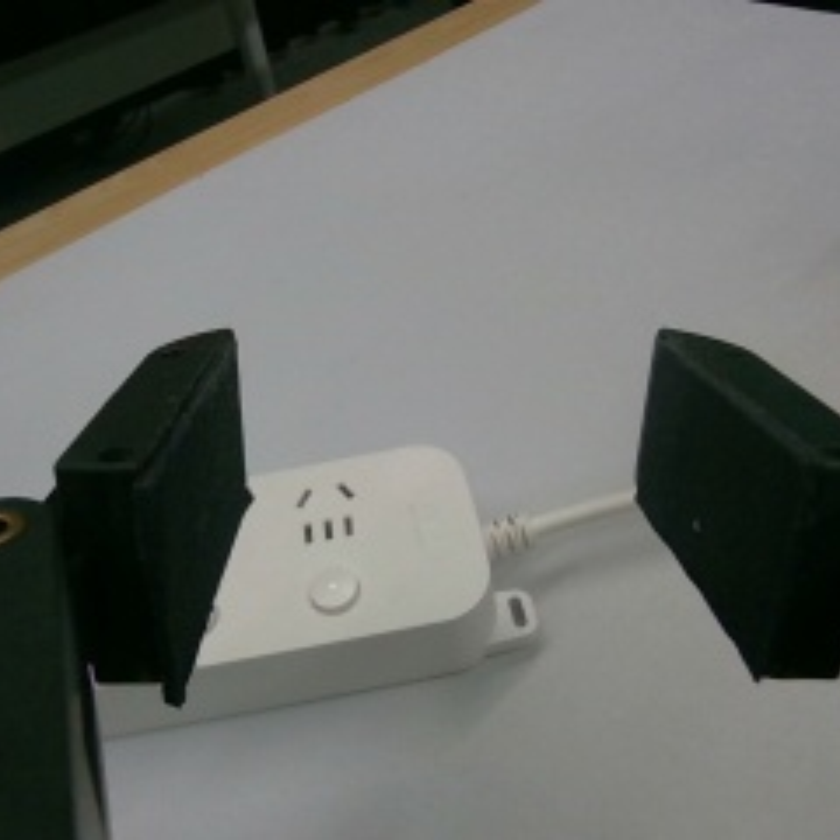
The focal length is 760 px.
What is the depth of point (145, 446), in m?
0.079
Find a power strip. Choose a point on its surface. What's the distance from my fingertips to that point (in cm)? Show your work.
Where the fingertips would meet: at (425, 387), depth ≈ 10.8 cm
Power strip: at (358, 603), depth ≈ 21.9 cm
Forward = object depth − fingertip depth = 21.9 − 10.8 = 11.1 cm
Right of the fingertips ≈ -1.4 cm
Down from the fingertips ≈ 5.7 cm
Distance = √(forward² + right² + down²) = √(11.1² + (-1.4)² + 5.7²) = 12.6 cm
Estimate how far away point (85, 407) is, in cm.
34.2
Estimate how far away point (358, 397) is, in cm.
32.3
